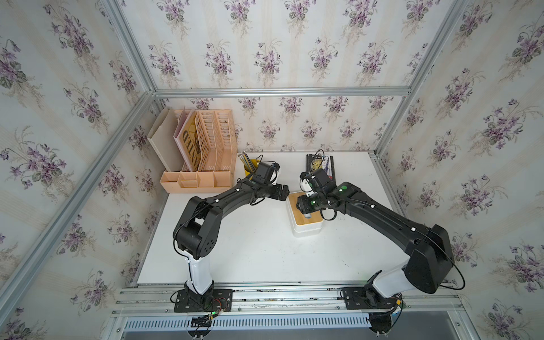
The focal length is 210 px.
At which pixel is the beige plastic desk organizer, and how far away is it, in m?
(208, 137), 1.170 m
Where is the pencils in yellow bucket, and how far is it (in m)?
(246, 161), 0.988 m
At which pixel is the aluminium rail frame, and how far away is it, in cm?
(428, 311), 76.3 cm
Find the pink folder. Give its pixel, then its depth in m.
(185, 115), 1.037 m
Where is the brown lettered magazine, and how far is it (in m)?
(189, 134), 0.954 m
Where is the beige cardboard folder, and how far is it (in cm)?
(161, 132), 88.8 cm
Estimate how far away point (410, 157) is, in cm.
101.7
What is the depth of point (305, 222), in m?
0.833
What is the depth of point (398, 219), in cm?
47.8
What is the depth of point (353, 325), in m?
0.703
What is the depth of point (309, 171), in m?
1.124
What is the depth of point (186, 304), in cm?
73.3
